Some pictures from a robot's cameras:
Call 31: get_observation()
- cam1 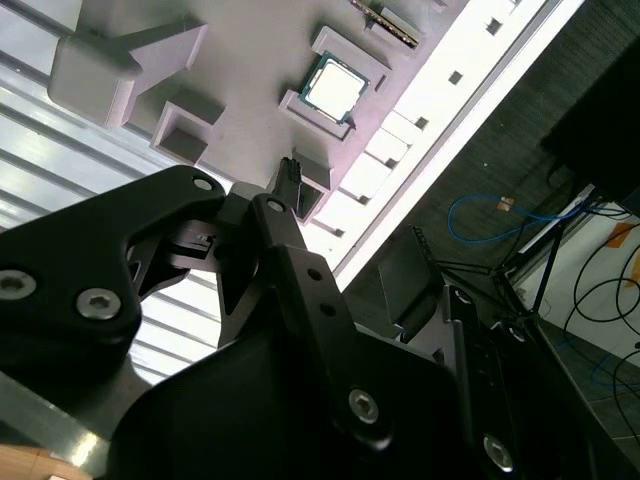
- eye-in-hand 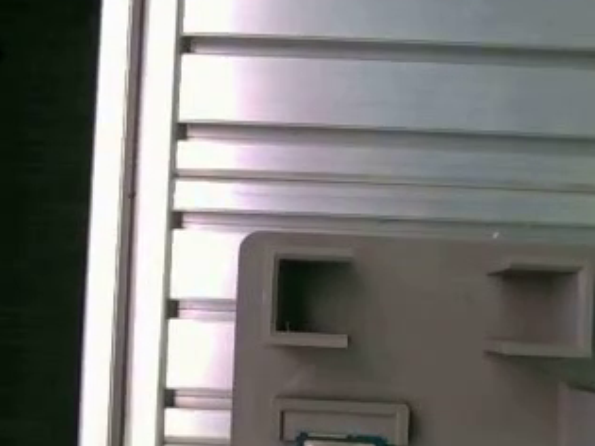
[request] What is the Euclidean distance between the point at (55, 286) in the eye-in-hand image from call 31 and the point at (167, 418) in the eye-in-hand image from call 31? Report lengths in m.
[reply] Estimated: 0.926 m.
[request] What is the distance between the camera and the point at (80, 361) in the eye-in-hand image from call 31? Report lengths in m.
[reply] Estimated at 1.181 m.
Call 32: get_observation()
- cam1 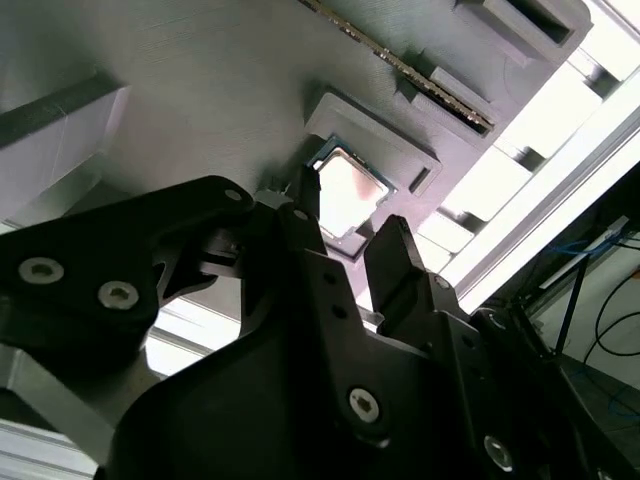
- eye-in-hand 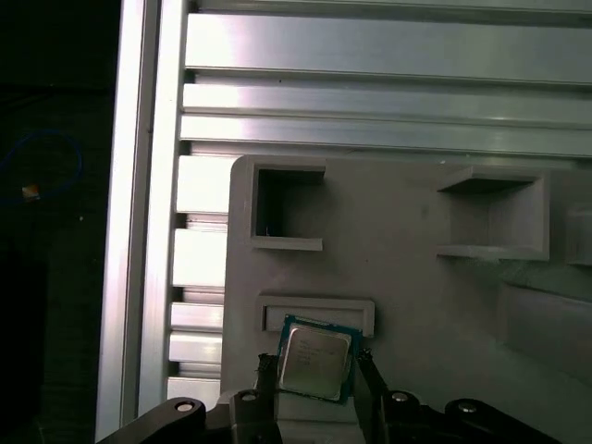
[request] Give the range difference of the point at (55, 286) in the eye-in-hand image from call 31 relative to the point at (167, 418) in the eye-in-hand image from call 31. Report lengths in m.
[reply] The point at (55, 286) in the eye-in-hand image from call 31 is farther by 0.865 m.
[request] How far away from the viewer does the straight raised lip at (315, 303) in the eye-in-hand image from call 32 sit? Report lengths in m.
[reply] Depth: 0.178 m.
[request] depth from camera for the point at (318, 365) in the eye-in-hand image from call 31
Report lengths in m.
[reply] About 0.322 m from the camera.
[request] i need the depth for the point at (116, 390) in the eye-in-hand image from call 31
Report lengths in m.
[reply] It's roughly 0.331 m from the lens.
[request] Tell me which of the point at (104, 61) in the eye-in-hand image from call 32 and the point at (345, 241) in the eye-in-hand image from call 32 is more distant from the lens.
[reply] It's the point at (104, 61) in the eye-in-hand image from call 32.
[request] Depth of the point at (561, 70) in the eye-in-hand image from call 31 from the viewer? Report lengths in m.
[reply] About 0.342 m.
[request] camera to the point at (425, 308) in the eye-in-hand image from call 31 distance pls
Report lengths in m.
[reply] Estimated at 0.324 m.
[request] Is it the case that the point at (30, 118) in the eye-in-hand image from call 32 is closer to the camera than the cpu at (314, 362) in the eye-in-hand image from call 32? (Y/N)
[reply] N
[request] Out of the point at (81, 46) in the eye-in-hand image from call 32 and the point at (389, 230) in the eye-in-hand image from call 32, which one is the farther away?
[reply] That's the point at (81, 46) in the eye-in-hand image from call 32.
